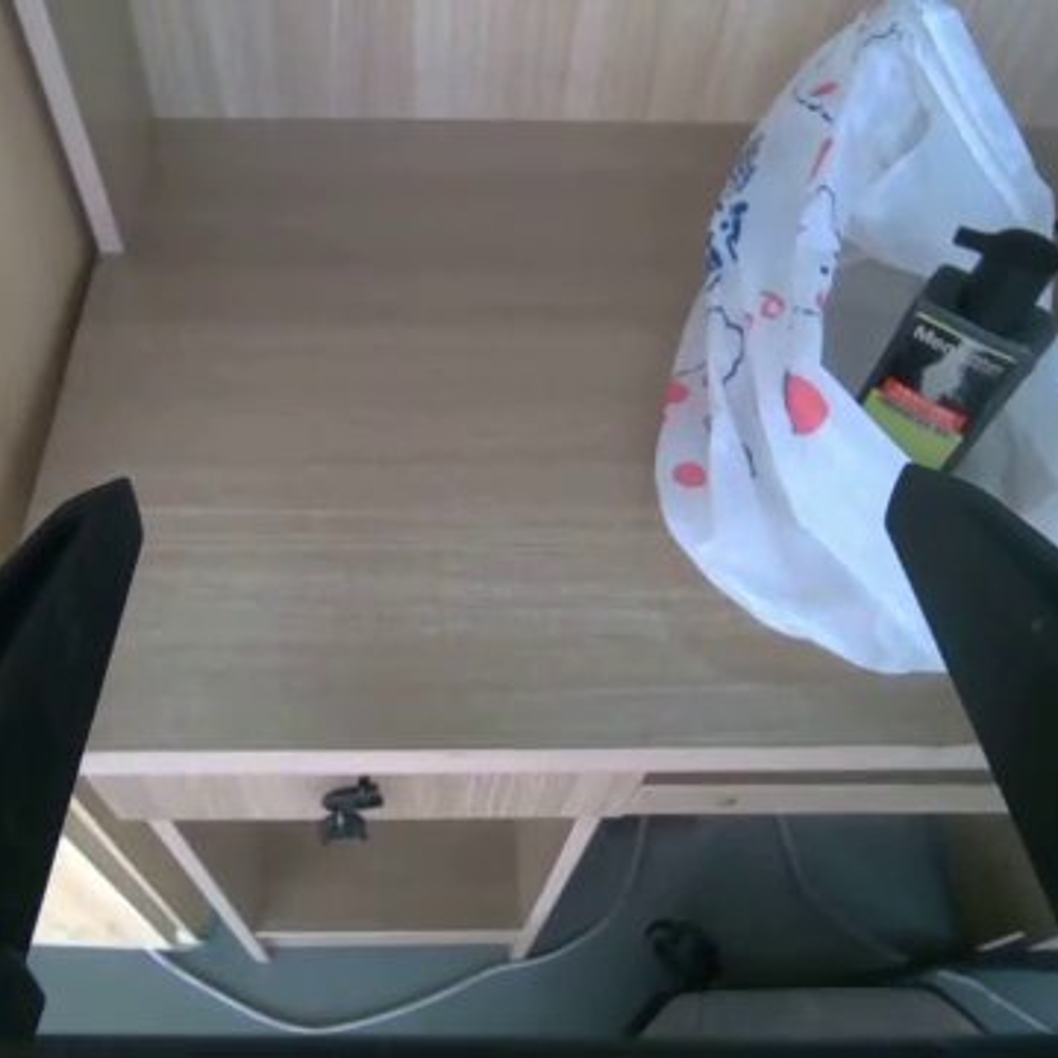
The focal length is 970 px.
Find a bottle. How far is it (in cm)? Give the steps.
Location: (971, 339)
Opposite edges: (911, 305), (1023, 375)
Span in pixels = sqrt((1023 - 911)^2 + (375 - 305)^2) = 132 px
True span ≈ 5.7 cm
Distance from the camera = focal length * true span / span in pixels = 970 * 5.7 / 132 = 41.9 cm
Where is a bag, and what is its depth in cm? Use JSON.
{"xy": [809, 454], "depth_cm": 40.3}
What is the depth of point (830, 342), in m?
0.544
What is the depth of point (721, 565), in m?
0.418
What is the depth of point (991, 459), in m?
0.495
